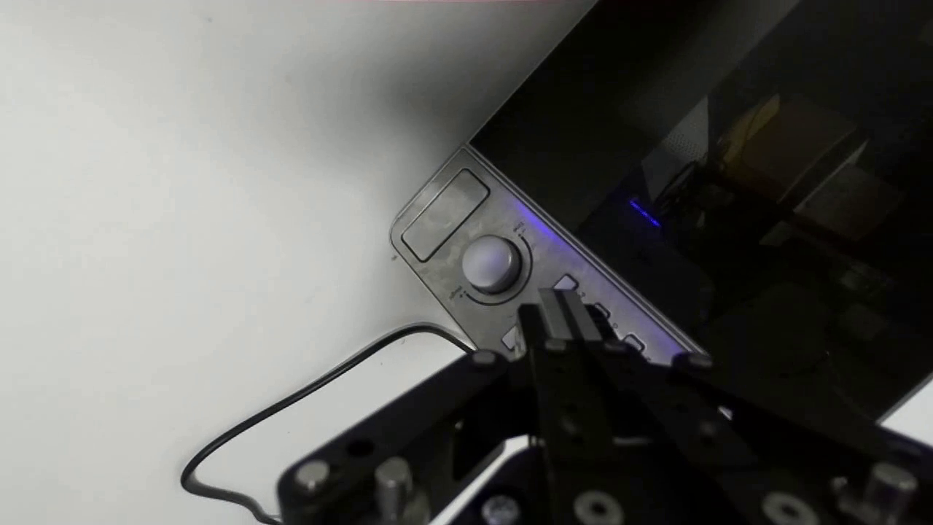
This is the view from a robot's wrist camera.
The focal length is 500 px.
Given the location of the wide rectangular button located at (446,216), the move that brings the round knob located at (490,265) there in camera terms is 2.5 centimetres to the left, 2.9 centimetres up and 3.3 centimetres forward.
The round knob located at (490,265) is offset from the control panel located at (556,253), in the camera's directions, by 3.4 centimetres to the left, 0.6 centimetres down and 0.3 centimetres forward.
